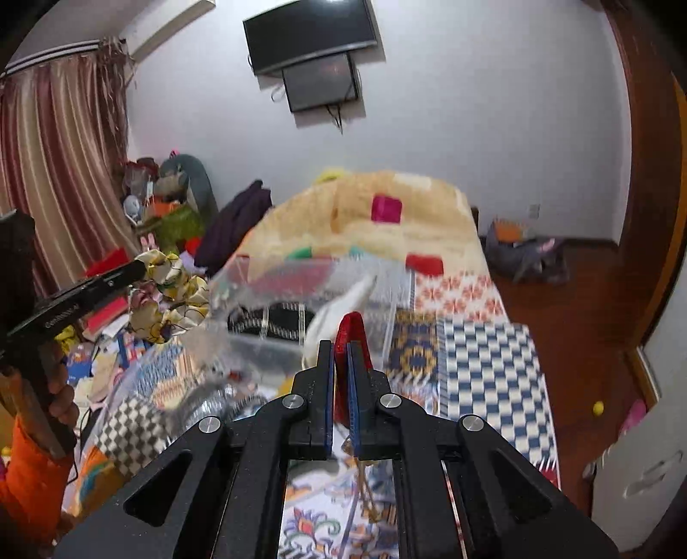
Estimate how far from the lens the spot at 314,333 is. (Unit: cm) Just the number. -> 26.7
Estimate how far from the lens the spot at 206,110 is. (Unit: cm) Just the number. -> 137.9
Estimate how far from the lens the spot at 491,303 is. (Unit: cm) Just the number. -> 41.6
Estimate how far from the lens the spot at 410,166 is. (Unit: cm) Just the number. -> 138.9
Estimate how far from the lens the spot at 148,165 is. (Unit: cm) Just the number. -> 153.9
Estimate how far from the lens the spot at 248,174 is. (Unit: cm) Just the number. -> 162.9
